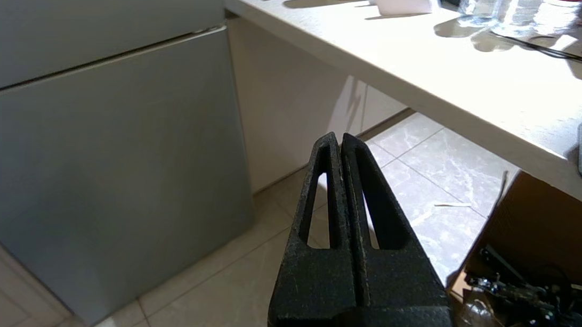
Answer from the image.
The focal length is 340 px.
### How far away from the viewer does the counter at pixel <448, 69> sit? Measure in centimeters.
52.7 cm.

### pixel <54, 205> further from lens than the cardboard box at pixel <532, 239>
Nope.

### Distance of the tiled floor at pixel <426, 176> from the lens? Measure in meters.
1.512 m.

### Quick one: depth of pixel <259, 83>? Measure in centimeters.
106.8 cm.

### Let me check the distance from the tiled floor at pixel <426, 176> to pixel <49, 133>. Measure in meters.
1.357 m.

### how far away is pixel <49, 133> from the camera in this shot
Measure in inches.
28.2 in.

